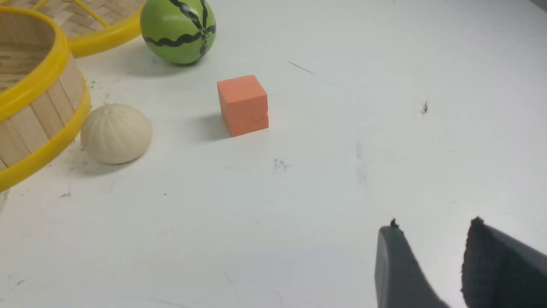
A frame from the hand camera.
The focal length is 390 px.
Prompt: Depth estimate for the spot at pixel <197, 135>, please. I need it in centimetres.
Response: 33.7 cm from the camera.

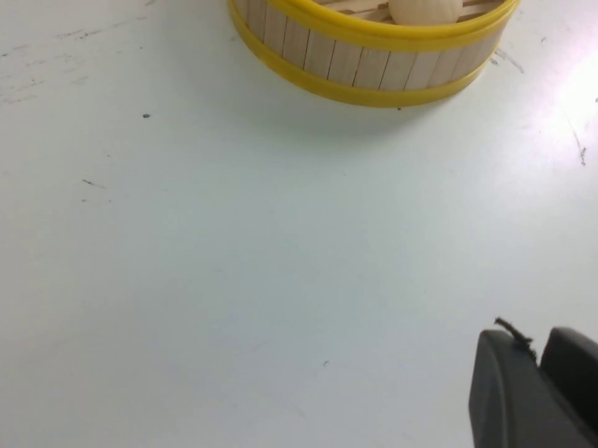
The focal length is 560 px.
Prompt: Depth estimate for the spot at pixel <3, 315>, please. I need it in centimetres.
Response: 29.8 cm from the camera.

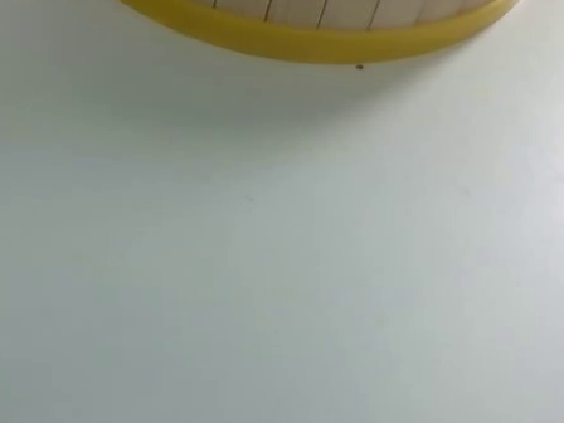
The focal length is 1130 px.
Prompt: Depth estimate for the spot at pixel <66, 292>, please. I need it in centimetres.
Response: 34.0 cm from the camera.

